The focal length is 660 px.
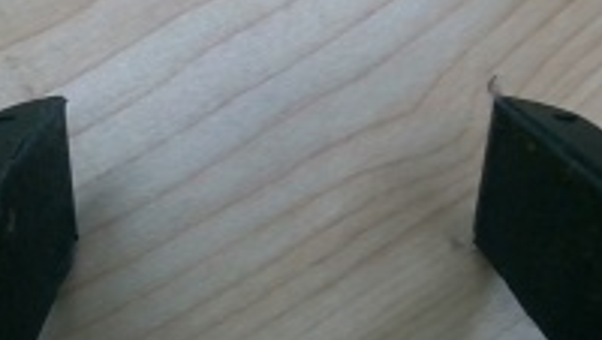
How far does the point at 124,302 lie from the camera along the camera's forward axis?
98mm

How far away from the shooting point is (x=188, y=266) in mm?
101

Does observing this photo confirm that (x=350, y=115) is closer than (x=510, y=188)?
No

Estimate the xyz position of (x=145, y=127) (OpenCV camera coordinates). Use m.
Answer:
(-0.026, -0.007, 0.109)

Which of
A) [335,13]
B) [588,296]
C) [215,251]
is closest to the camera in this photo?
[588,296]

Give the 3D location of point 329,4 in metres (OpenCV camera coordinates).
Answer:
(0.005, -0.031, 0.123)

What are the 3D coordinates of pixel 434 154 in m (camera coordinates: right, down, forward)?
(0.023, -0.003, 0.115)

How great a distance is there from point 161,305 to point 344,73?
0.170 ft

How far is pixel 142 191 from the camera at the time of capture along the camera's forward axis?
0.105 m

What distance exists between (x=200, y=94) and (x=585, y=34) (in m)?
0.074

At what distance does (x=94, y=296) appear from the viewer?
0.098m

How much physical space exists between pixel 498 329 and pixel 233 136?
0.052 metres

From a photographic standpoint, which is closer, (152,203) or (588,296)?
(588,296)

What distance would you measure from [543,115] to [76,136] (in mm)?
72

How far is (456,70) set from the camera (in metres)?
0.122

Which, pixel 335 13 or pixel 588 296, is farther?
pixel 335 13

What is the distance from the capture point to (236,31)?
0.389ft

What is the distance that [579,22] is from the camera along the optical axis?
13.0cm

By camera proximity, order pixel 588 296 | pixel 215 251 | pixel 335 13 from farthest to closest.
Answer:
pixel 335 13 > pixel 215 251 > pixel 588 296

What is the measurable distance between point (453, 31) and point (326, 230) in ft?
0.153

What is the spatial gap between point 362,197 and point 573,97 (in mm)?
45

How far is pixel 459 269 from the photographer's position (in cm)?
10.8

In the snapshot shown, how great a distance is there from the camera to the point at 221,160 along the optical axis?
0.109 meters
